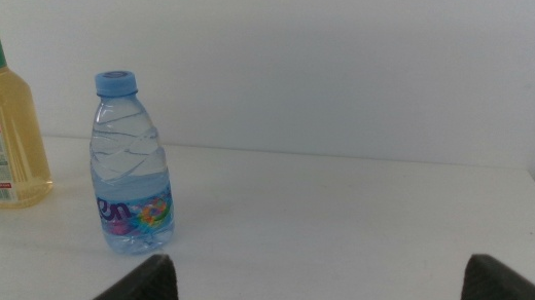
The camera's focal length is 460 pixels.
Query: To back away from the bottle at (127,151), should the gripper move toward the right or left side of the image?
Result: Right.
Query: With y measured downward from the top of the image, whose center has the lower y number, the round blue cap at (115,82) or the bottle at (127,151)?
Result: The round blue cap.
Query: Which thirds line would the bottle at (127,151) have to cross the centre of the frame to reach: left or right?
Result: Right.
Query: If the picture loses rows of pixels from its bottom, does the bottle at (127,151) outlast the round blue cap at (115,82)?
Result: No.
